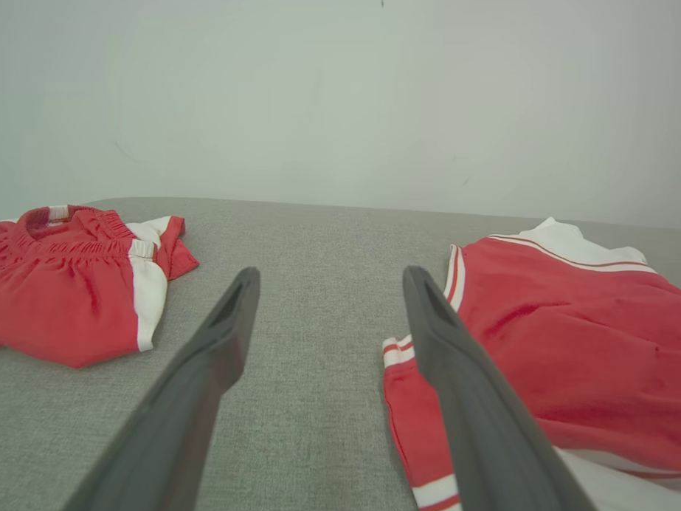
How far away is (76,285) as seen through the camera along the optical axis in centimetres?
22.7

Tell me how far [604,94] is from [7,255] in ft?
2.638

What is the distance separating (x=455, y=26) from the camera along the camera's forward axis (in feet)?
1.722

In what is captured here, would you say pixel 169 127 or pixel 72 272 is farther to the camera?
pixel 169 127

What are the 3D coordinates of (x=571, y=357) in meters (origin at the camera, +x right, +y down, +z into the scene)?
(0.139, 0.061, 0.215)

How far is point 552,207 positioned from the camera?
2.176 ft

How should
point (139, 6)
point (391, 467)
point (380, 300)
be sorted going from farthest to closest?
point (139, 6) > point (380, 300) > point (391, 467)

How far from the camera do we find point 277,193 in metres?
0.616

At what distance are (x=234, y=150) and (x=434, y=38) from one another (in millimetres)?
345

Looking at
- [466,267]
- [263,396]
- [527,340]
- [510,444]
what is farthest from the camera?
[466,267]

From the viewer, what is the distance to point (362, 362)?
0.232 meters

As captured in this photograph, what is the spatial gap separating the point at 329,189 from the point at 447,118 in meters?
0.220

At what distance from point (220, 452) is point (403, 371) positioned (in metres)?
0.113

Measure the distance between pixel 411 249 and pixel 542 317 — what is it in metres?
0.143

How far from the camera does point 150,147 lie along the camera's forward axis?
568mm

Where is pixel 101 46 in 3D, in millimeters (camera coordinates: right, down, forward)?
(-345, -303, 500)

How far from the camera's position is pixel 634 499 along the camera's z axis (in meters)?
0.171

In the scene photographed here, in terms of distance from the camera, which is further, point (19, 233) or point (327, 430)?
point (19, 233)

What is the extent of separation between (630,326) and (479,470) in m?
0.282

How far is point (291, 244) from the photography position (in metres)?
0.354

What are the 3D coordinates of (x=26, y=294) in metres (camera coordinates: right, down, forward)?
(-0.200, 0.024, 0.214)

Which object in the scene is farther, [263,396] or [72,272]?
[72,272]

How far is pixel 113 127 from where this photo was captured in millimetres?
550
